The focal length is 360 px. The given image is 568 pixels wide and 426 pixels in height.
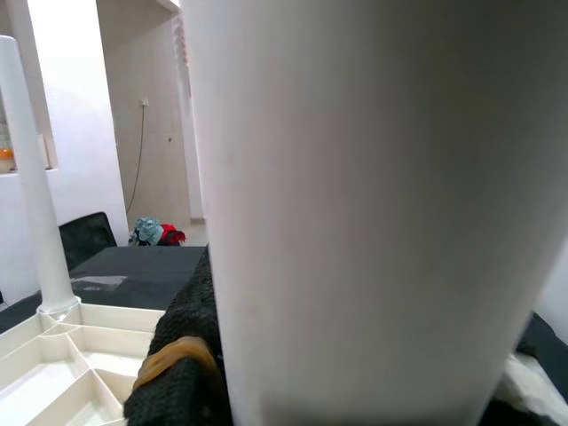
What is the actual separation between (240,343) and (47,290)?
489 mm

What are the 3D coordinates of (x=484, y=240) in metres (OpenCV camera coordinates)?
(0.026, 0.004, 0.048)

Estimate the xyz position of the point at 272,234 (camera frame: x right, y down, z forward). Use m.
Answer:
(-0.002, 0.004, 0.052)

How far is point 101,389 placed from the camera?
33.7 centimetres

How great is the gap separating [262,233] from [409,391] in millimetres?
37

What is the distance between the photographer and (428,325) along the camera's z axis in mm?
54

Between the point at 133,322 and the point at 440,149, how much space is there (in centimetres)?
47.3

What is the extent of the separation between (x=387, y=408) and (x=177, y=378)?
0.038m

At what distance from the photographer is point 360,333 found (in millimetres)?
55

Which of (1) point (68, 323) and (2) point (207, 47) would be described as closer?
(2) point (207, 47)

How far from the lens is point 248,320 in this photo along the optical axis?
0.199 ft

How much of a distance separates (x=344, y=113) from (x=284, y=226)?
0.018 m

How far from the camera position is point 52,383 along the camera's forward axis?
37.2 cm

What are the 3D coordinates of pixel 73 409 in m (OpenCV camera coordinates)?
(-0.196, 0.182, 0.322)

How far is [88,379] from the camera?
34.7 cm

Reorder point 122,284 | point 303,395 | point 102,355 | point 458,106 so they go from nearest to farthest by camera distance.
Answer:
point 458,106 < point 303,395 < point 102,355 < point 122,284

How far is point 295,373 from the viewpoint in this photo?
0.061 metres

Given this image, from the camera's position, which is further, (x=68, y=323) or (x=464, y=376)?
(x=68, y=323)

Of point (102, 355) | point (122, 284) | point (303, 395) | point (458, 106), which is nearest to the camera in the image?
point (458, 106)

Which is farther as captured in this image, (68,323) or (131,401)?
(68,323)

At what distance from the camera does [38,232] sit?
0.445m

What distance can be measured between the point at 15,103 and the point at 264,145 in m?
0.488

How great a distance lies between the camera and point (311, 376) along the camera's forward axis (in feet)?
0.197
